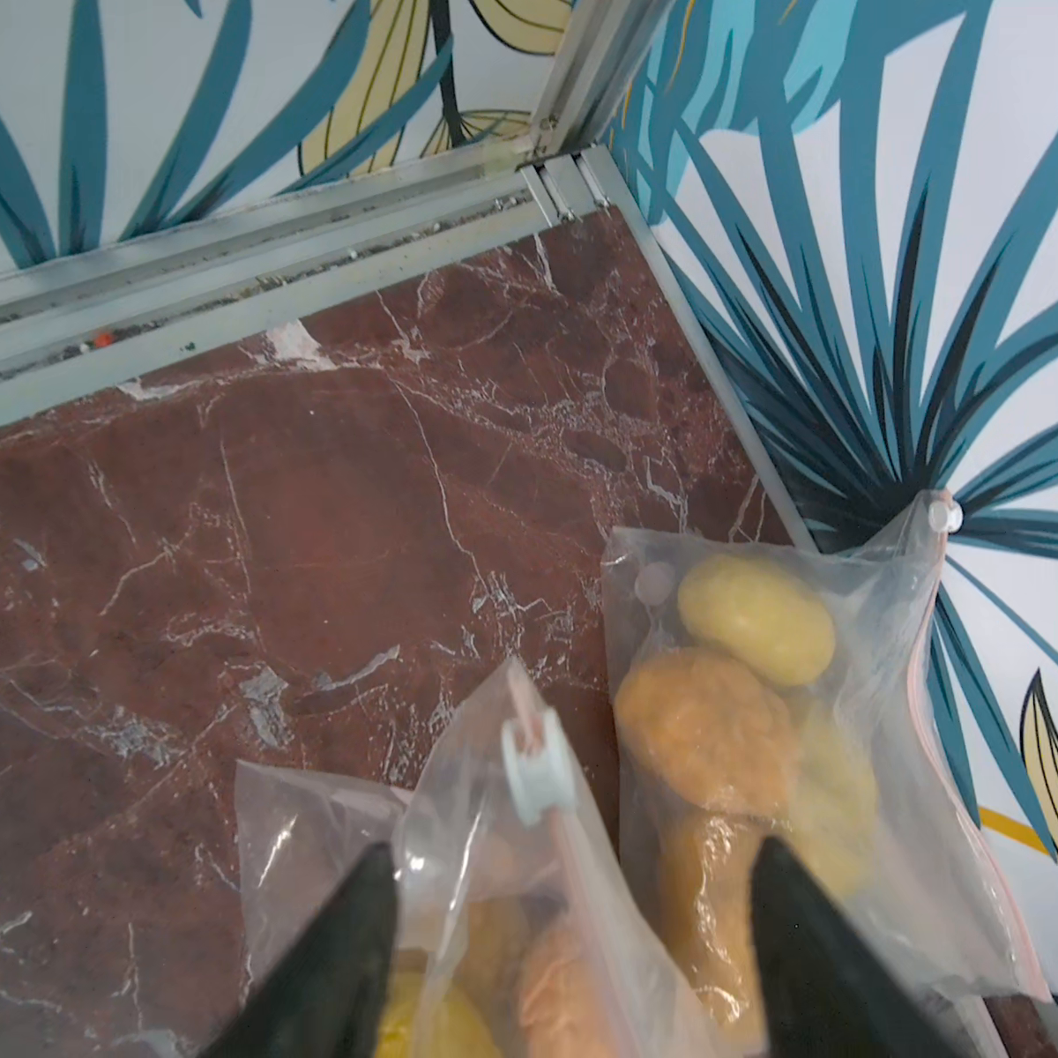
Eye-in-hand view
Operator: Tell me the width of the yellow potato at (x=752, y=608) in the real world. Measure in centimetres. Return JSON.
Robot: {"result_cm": 4.6}
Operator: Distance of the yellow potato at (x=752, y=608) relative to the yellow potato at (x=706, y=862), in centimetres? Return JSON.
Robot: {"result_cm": 10.8}
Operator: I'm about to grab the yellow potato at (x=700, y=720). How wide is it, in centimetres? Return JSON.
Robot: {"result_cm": 6.1}
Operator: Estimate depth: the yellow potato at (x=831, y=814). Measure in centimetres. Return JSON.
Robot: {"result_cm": 28.9}
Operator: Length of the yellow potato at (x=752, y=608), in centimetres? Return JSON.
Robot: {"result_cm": 8.1}
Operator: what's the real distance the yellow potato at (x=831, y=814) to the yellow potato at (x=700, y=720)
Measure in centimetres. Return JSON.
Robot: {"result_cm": 8.7}
